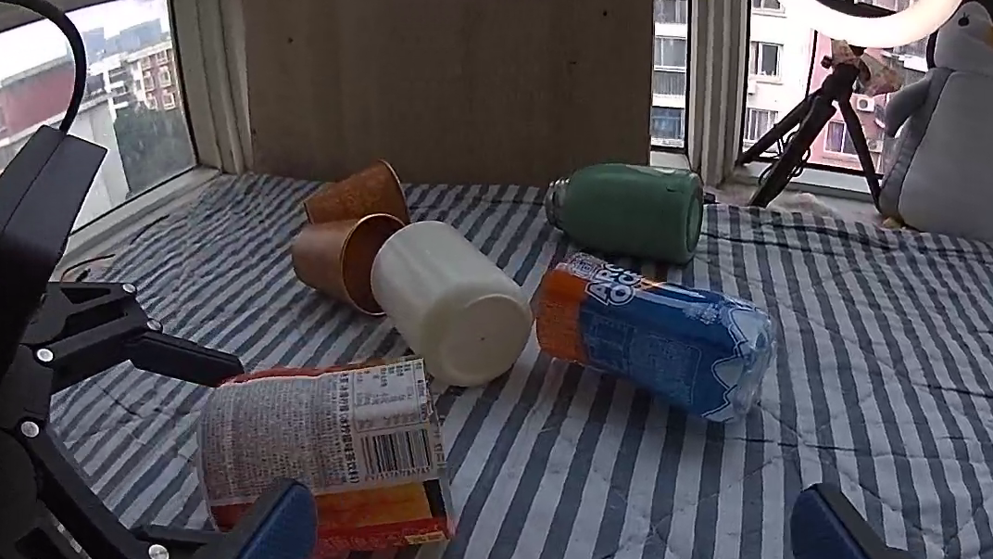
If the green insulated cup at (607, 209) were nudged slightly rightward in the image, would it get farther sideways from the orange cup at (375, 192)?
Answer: yes
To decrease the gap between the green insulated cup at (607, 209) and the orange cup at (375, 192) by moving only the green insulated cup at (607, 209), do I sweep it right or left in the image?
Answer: left
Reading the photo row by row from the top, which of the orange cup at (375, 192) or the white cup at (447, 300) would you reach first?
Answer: the orange cup
